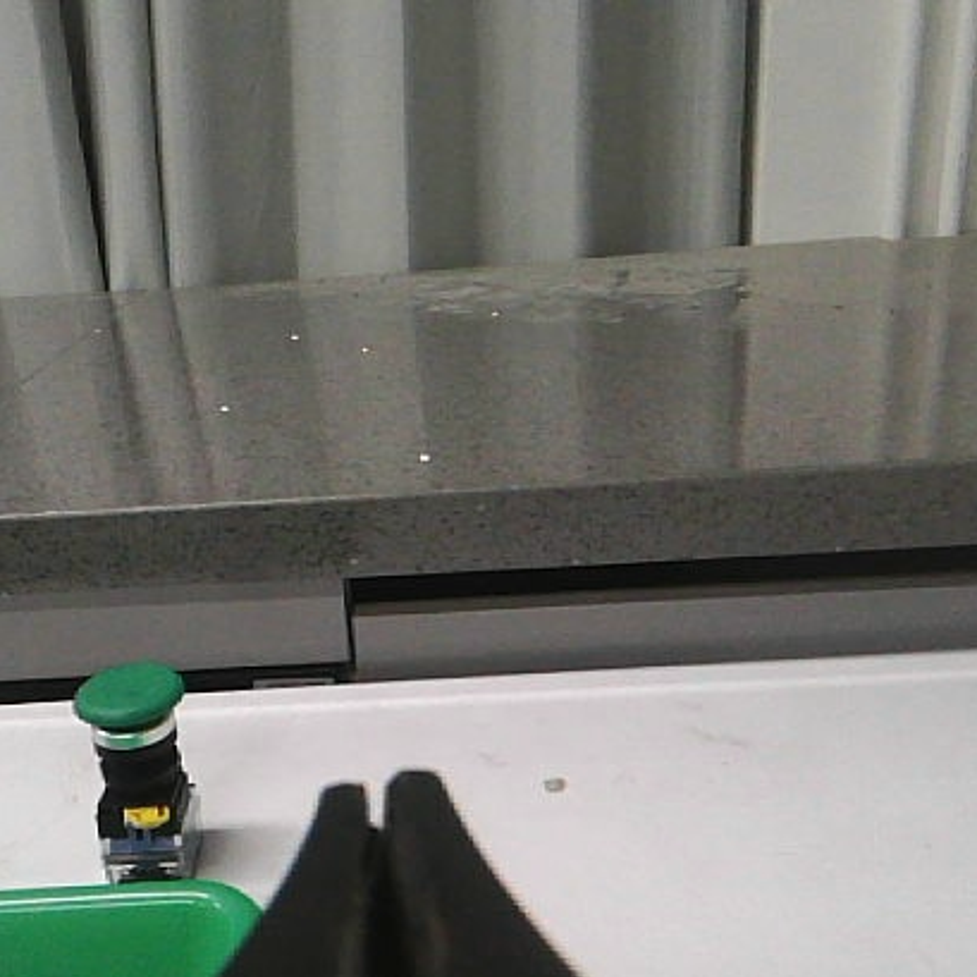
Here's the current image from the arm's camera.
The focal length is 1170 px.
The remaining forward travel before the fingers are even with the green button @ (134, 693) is 27.1 cm.
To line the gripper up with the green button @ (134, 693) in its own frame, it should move 8.8 cm to the left and 12.3 cm down.
